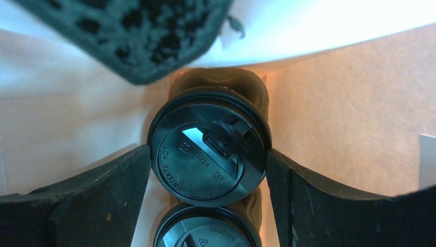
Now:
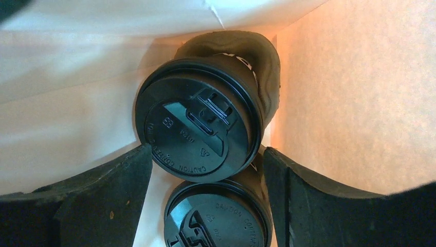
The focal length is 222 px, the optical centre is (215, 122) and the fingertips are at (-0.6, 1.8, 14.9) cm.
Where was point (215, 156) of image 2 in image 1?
[229, 179]
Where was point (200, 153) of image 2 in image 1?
[213, 176]
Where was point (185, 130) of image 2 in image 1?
[200, 155]
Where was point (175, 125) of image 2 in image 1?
[191, 149]
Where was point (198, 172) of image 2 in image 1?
[208, 197]
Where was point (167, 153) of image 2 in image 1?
[179, 179]
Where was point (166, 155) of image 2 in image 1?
[178, 181]
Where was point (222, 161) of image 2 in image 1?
[234, 184]
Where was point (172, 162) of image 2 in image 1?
[183, 188]
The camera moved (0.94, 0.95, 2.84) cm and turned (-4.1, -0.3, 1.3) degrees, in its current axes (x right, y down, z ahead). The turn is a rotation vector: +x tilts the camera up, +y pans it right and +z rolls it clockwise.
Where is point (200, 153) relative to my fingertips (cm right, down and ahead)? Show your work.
In image 1: (213, 176)
Lens distortion: small
Corrected for the turn = (213, 176) rotated by (4.1, 0.3, -1.3) degrees = (215, 159)
Disparity in x = 215 - 200 = 15 px
Pixels from centre = 215 - 215 = 0 px
Depth = (focal length * move right - pixels from centre * move ahead) / disparity = (222 * 0.94 - 0 * 2.84) / 15 = (208.68 - 0) / 15 = 208.68 / 15 = 13.9 cm
Right of the camera = (x - centre x) * depth / focal length = (200 - 215) * 13.9 / 222 = -0.9 cm
Down from the camera = (y - centre y) * depth / focal length = (153 - 122) * 13.9 / 222 = 1.9 cm
Offset = (right, down, depth) - fingertips = (-0.9, 1.9, 13.9) - (-0.6, 1.8, 14.9) = (-0.3, 0.1, -1.0) cm
Would the fingertips close on that exact spot? yes
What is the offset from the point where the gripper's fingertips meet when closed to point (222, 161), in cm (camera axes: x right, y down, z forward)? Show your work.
In image 1: (234, 184)
Lens distortion: small, but there's too little parallax to triangulate reliably
Estimated depth ≈ 12.9 cm
Right of the camera = (x - centre x) * depth / focal length = (222 - 215) * 12.9 / 222 = 0.4 cm
Down from the camera = (y - centre y) * depth / focal length = (161 - 122) * 12.9 / 222 = 2.3 cm
Offset = (right, down, depth) - fingertips = (0.4, 2.3, 12.9) - (-0.6, 1.8, 14.9) = (1.0, 0.5, -2.0) cm
Would the fingertips close on that exact spot? maybe
